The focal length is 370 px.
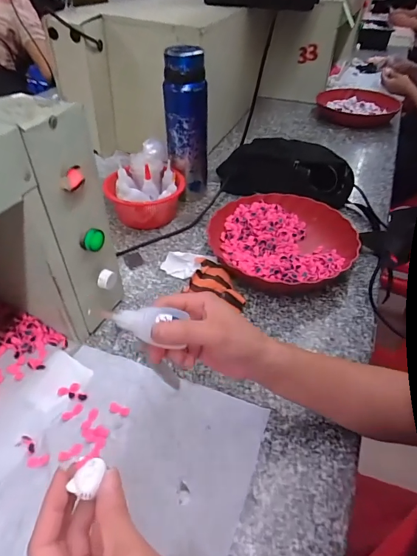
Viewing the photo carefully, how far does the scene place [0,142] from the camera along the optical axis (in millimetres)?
319

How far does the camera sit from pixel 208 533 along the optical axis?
0.346 meters

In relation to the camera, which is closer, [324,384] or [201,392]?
[324,384]

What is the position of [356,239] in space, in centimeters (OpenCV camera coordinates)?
(24.5, -6.3, 61.2)

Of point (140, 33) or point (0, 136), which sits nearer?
point (0, 136)

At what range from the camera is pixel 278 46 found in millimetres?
1081

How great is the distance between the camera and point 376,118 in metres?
1.039

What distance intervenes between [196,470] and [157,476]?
40 millimetres

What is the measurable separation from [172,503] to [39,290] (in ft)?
0.925

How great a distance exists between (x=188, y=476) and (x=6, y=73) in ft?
5.558

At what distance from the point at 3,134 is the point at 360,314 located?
1.637ft

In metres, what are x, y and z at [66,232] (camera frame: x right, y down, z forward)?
(-0.162, -0.053, 0.424)

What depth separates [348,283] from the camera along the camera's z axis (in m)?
0.599

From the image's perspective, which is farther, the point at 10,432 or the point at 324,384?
the point at 10,432

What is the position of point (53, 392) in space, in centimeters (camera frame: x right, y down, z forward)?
(-18.6, 13.7, 44.4)

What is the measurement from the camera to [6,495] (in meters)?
0.367

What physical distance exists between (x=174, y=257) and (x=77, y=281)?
0.182 m

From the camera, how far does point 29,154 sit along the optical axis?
0.338m

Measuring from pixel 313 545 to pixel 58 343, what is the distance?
0.364m

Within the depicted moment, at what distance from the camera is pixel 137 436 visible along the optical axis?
41.1 centimetres

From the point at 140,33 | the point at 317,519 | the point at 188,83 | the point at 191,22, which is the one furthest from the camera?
the point at 191,22

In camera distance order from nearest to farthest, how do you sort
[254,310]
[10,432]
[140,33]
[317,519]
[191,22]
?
[317,519], [10,432], [254,310], [140,33], [191,22]

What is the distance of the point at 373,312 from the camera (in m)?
0.554
